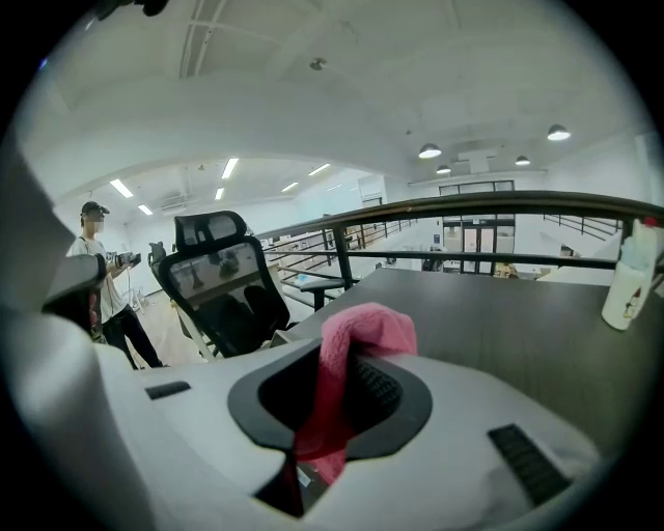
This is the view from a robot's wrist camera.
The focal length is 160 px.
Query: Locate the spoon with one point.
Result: Not found.
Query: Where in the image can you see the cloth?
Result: 364,327
